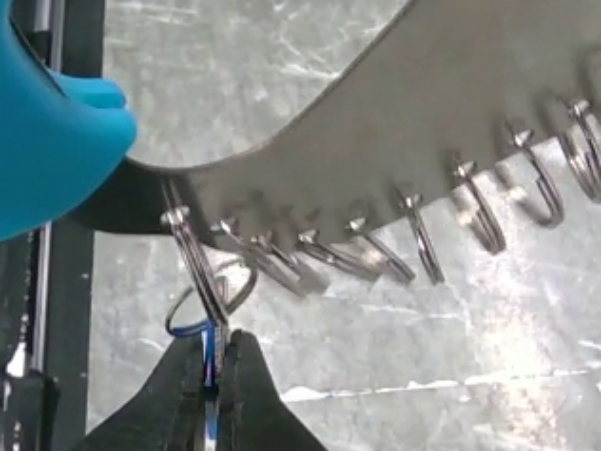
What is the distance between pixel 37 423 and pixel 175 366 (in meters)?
0.309

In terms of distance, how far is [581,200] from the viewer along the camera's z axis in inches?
15.17

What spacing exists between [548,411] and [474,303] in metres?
0.061

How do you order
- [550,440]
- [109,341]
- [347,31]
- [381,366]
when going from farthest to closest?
[347,31] → [109,341] → [381,366] → [550,440]

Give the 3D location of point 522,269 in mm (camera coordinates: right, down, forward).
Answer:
(108, 22, 375)

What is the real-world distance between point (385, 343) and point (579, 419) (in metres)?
0.093

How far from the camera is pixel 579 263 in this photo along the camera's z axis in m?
0.372

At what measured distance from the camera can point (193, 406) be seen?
104mm

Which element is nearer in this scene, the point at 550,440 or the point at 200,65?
the point at 550,440

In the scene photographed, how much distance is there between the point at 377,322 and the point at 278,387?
0.059 metres

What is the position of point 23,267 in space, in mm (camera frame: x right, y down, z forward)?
(-164, 25, 431)

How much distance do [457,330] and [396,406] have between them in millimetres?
48

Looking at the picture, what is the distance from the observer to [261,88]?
44.9 centimetres

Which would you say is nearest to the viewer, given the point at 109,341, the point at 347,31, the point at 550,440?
the point at 550,440

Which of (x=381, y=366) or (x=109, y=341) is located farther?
(x=109, y=341)

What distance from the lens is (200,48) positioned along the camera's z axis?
471 mm

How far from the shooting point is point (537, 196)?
1.274 feet

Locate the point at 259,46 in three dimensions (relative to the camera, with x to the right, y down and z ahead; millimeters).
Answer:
(-26, -109, 463)

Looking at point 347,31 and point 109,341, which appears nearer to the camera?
point 109,341

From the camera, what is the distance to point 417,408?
35.7 centimetres

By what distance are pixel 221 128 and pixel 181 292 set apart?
10.4 centimetres

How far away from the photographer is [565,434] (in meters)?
0.341

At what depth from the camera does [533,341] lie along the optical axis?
0.360 metres
